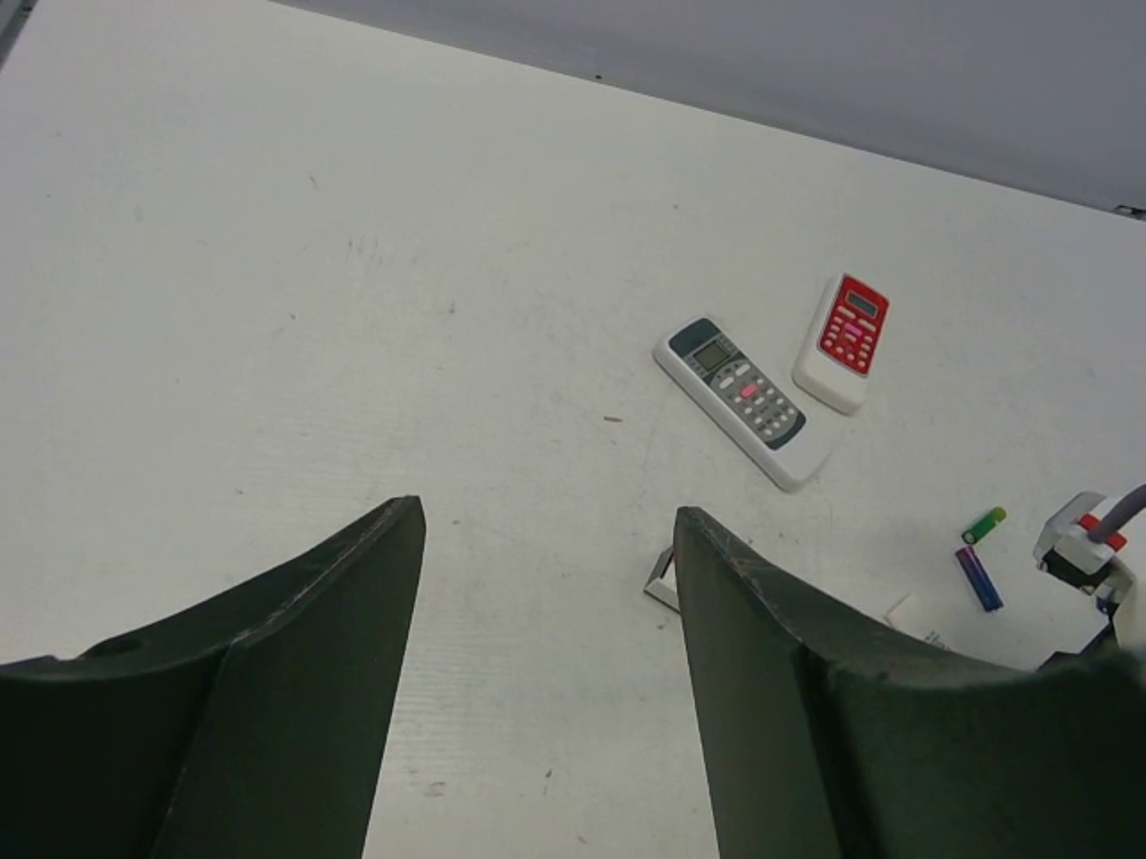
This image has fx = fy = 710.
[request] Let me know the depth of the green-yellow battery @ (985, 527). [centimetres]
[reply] About 48.2 centimetres.
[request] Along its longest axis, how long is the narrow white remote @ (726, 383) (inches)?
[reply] About 5.1 inches.
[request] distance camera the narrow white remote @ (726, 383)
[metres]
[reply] About 0.461 metres.
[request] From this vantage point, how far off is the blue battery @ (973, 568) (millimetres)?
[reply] About 464 millimetres.
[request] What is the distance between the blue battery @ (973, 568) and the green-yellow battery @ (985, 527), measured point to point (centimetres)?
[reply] About 3.6 centimetres.
